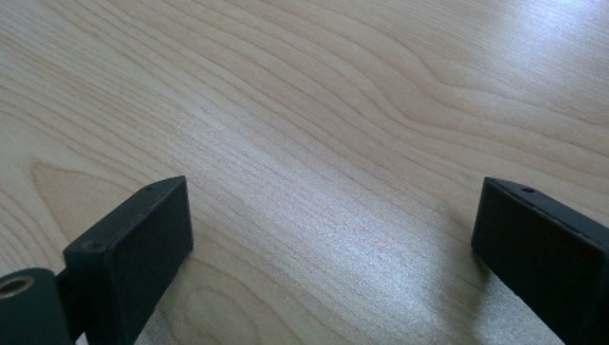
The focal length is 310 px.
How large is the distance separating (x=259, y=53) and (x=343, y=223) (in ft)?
0.273

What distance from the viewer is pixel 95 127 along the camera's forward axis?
119 mm

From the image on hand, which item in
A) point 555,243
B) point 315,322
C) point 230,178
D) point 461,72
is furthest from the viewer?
point 461,72

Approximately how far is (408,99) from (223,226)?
85 mm

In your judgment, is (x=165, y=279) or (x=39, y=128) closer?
(x=165, y=279)

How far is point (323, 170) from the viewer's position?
0.110 m

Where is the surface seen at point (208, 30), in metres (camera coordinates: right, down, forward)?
(-0.044, -0.065, 0.143)

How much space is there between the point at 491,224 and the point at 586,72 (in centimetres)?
10.4

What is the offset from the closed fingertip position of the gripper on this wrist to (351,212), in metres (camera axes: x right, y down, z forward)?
(0.007, 0.007, -0.009)

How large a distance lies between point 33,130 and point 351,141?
0.120 meters

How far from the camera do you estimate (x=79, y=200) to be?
0.105 meters

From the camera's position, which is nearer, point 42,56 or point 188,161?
point 188,161

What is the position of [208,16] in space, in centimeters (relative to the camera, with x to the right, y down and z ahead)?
(-4.5, -7.4, 14.8)

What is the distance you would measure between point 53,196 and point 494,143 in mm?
157

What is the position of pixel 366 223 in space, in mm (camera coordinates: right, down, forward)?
(20, 17, 101)

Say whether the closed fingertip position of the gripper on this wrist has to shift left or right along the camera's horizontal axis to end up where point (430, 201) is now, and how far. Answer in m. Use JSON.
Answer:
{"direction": "right", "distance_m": 0.033}

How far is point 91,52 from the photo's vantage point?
0.450 feet

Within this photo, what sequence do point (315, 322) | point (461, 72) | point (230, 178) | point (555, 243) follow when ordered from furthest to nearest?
point (461, 72) → point (230, 178) → point (315, 322) → point (555, 243)

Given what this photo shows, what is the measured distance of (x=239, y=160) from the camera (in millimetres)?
112

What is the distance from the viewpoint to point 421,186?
107mm

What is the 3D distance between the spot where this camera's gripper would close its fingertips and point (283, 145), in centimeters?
2.3

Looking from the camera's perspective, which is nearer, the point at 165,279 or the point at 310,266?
the point at 165,279

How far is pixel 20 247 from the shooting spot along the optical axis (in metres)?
0.098

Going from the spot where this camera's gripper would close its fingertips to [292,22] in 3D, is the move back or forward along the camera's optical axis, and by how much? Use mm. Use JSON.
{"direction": "forward", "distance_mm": 33}

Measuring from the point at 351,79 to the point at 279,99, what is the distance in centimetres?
3.1

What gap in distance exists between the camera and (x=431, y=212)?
0.103 m

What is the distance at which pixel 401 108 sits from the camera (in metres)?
0.122
